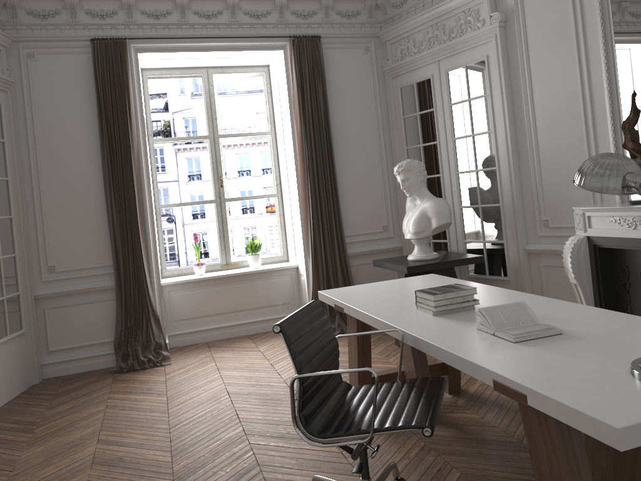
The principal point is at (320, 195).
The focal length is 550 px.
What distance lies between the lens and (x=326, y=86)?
19.5 ft

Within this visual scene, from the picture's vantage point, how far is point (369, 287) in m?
3.79

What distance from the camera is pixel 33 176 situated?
514 cm

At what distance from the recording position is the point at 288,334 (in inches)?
84.8

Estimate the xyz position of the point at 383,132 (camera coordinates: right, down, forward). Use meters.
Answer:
(0.70, -0.71, 6.19)

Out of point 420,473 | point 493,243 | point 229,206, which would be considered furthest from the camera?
point 229,206

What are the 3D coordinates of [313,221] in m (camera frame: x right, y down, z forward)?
(-0.07, 0.27, 5.80)

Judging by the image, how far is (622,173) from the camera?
5.87ft

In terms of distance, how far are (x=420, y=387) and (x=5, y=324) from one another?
3.79 m

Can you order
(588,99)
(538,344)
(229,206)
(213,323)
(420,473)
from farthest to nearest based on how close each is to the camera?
(229,206)
(213,323)
(588,99)
(420,473)
(538,344)

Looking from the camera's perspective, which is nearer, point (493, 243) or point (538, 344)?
point (538, 344)

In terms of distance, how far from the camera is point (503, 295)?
309 cm

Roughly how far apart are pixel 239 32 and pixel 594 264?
3.98m

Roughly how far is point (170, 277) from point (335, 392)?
4056 millimetres

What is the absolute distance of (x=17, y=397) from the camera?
4.61 meters

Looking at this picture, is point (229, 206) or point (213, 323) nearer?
point (213, 323)

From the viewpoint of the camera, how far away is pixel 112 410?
4058 mm

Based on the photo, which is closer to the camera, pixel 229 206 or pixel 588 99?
pixel 588 99

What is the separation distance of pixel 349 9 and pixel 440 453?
468 cm

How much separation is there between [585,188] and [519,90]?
125 inches

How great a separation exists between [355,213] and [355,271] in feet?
2.06

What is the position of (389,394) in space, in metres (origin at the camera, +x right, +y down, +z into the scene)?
(0.29, 0.84, 2.35)

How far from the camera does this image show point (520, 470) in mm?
2648
